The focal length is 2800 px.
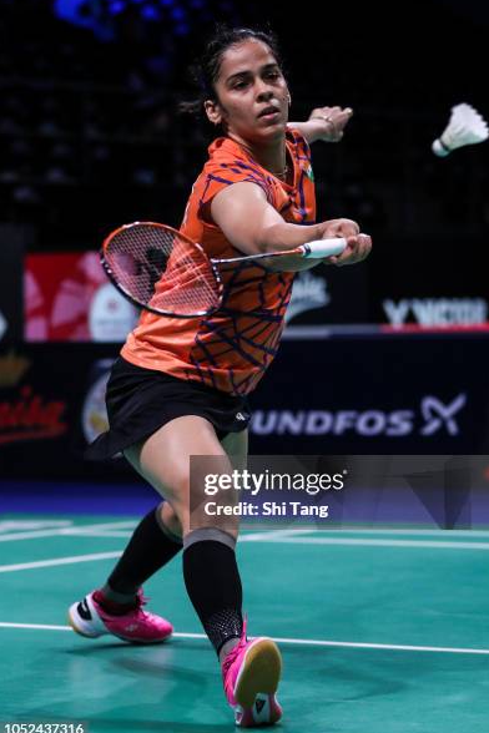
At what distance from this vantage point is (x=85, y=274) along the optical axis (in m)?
20.8

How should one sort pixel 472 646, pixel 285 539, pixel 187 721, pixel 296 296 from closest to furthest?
pixel 187 721, pixel 472 646, pixel 285 539, pixel 296 296

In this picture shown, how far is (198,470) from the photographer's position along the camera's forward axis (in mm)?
6750

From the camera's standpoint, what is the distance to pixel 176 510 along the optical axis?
22.7 feet

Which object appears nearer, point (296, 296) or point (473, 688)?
point (473, 688)

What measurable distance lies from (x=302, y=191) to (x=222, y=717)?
153 cm

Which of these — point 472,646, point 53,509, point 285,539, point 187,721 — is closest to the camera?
point 187,721

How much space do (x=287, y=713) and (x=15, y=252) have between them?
14129 millimetres

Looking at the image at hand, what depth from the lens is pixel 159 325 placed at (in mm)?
7430

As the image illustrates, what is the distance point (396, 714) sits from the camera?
22.0 feet

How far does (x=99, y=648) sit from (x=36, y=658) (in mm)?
458

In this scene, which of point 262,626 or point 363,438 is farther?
point 363,438

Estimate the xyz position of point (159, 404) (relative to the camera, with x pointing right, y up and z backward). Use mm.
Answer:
(-218, -97, -7145)

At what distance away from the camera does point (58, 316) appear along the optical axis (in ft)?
69.1

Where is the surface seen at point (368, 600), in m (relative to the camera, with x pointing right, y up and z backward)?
(0.44, -0.83, -9.88)

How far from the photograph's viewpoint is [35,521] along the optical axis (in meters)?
14.8

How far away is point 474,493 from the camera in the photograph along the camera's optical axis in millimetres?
15741

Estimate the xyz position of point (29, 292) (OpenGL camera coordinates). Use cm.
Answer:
(-163, 56, -2124)

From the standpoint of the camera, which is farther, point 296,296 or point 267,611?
point 296,296

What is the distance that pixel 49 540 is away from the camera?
1332cm

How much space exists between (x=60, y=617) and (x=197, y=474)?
110 inches

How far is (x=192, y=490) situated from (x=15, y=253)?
46.2 ft

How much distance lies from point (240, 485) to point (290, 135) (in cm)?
121
